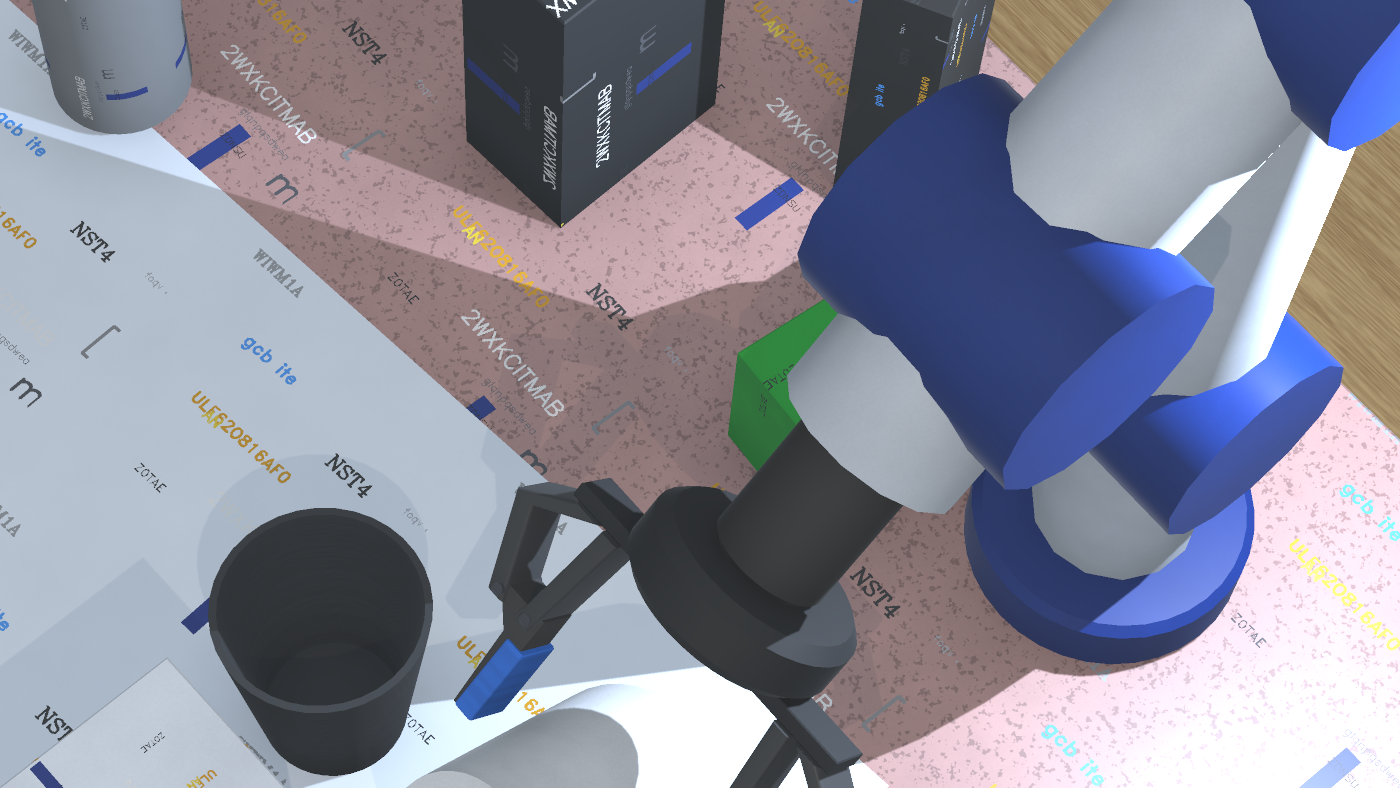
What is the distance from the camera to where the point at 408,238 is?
4.746 feet

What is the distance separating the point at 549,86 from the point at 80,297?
23.2cm

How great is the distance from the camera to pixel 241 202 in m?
1.451

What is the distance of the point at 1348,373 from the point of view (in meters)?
2.369

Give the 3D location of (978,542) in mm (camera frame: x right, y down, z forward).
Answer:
(115, 61, 1359)

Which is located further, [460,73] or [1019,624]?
[460,73]

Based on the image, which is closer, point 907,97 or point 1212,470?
point 1212,470

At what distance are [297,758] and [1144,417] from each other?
36.6cm

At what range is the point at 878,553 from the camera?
54.60 inches

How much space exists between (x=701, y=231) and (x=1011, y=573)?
0.221m

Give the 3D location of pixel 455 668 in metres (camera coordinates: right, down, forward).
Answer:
(-0.101, 0.113, 1.354)

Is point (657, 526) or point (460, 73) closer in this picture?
point (657, 526)

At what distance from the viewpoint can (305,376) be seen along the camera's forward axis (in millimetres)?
1412

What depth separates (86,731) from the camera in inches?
45.03

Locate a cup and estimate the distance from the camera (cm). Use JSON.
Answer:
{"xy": [324, 634], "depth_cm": 134.6}

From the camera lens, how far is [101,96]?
143.0cm

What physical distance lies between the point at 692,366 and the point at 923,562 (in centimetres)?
13.3

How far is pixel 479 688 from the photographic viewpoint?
1.141m
